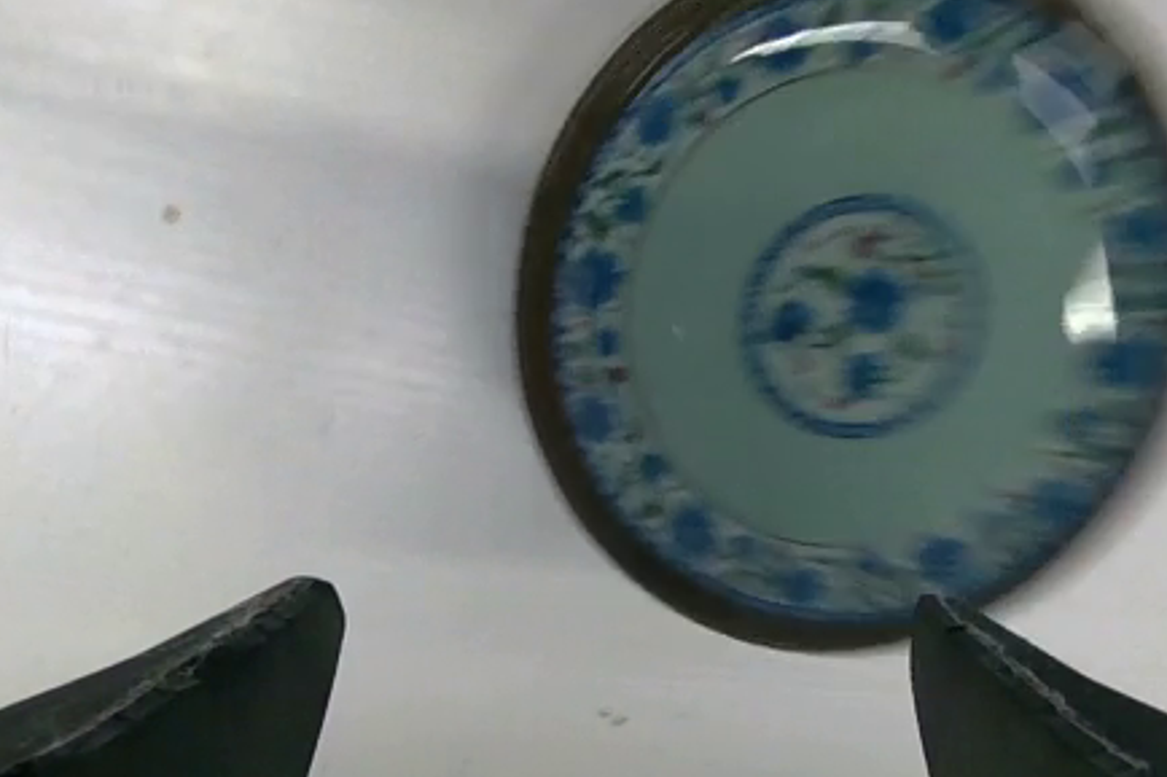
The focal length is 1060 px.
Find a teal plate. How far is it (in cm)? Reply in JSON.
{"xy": [856, 270], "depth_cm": 23.6}
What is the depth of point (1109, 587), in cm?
30.3
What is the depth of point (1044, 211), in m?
0.24
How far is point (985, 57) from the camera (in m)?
0.22
